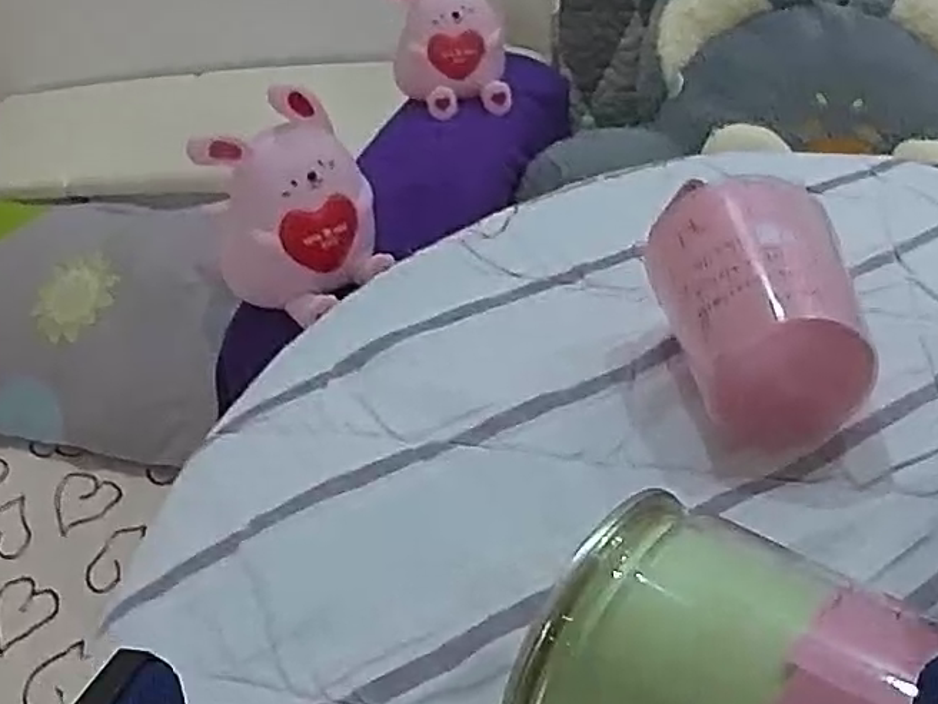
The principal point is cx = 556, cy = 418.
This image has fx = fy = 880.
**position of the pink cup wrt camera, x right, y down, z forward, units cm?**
(6.0, -2.7, 24.3)

